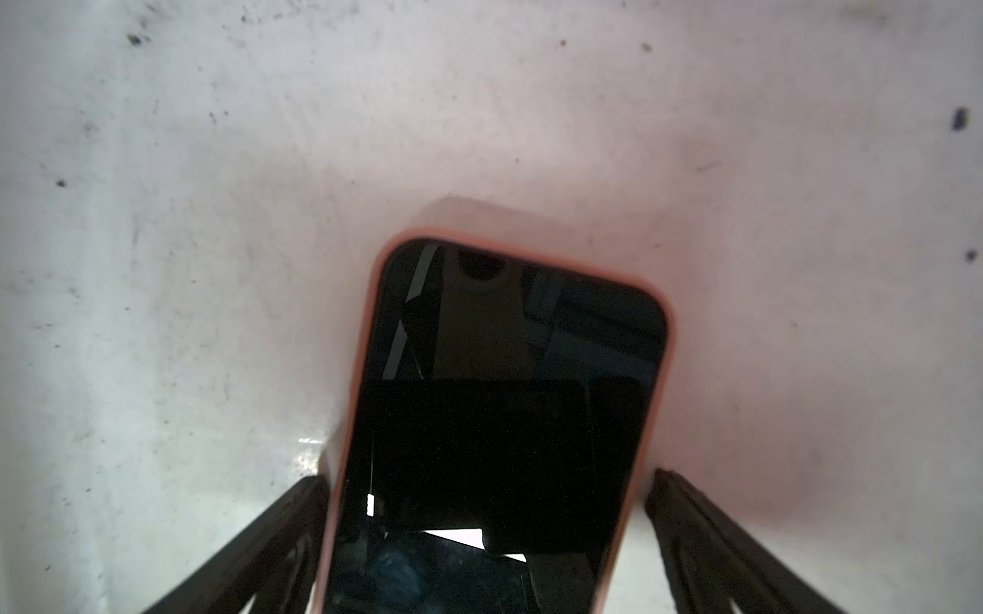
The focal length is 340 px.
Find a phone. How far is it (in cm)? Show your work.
Pixel: (513, 352)
Opposite edges: (348, 416), (640, 471)
Size in the image = sqrt((640 - 348)^2 + (471 - 416)^2) = 297 px
Actual size: about 8.0 cm
Distance from the camera = focal length * actual size / size in the image = 340 * 8.0 / 297 = 9.2 cm
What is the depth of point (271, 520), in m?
0.076
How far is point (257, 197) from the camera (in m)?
0.087
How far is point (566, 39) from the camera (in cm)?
8.1
